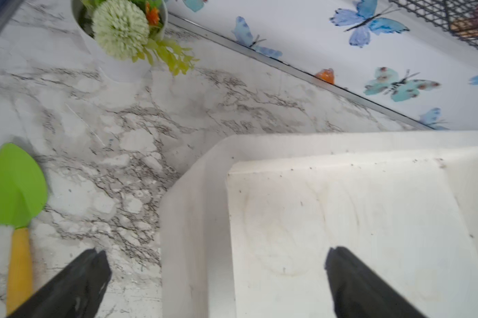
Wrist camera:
> How far ahead of the fingertips is the white flower pot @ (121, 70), measured along the gripper's pointing direction? Measure in centimeters. No need to be exact.
about 31 cm
> Tell me the horizontal and vertical moves to align the end effector with the potted plant. Measure in centimeters. No need to be exact.
left 10 cm, then up 9 cm
> is the gripper right of the white flower pot
Write 1 for yes and 0 for no.
1
> How far in front of the tool tip does the potted plant sit along the approach axis, ignoring sideways offset? Measure in centimeters. No need to be exact.
about 23 cm
